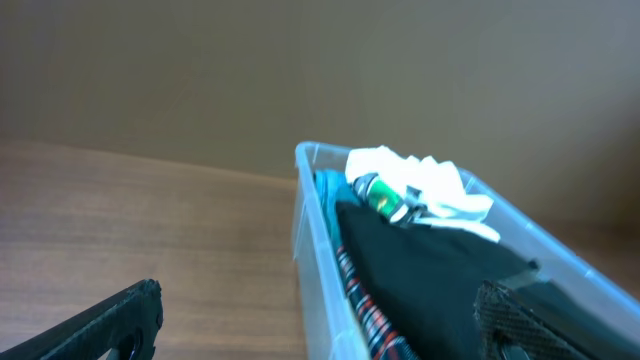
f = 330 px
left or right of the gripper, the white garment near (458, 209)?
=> Right.
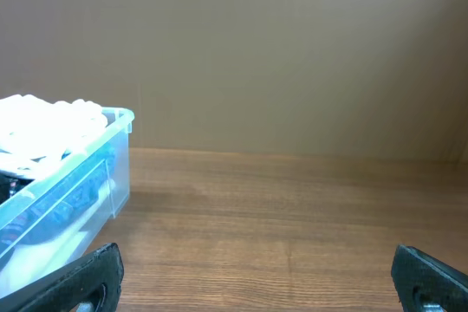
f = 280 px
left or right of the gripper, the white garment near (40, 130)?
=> Left.
